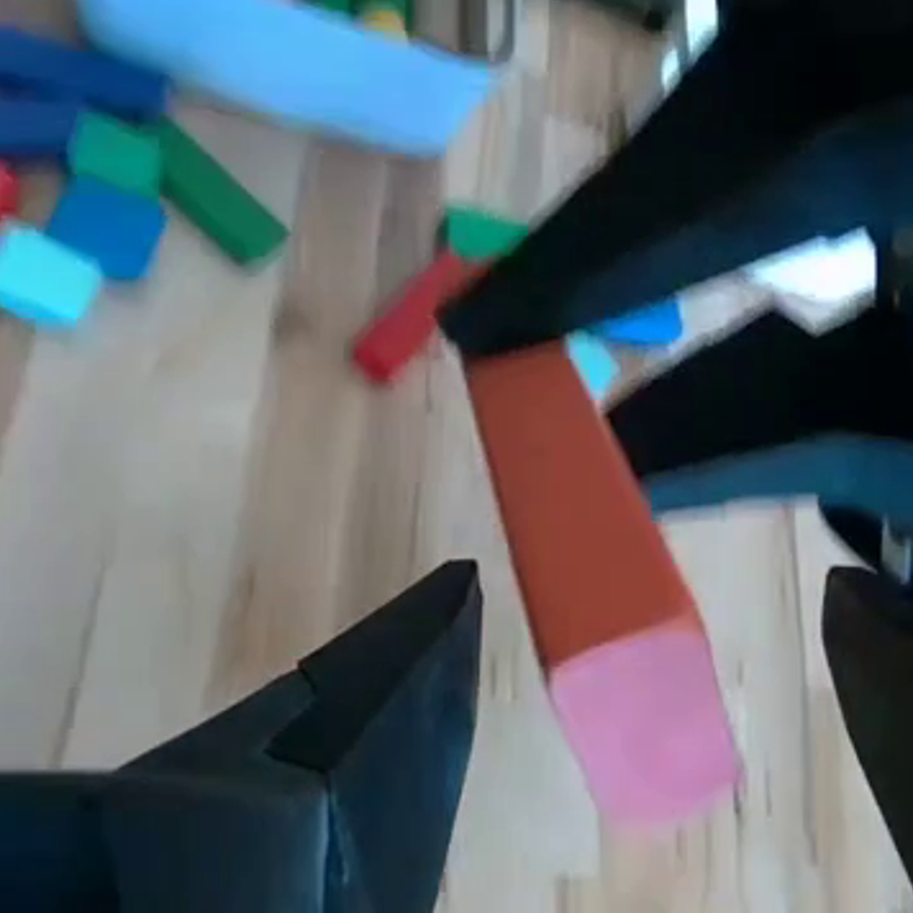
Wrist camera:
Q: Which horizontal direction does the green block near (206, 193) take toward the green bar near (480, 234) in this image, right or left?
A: right
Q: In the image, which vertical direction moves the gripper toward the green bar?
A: up
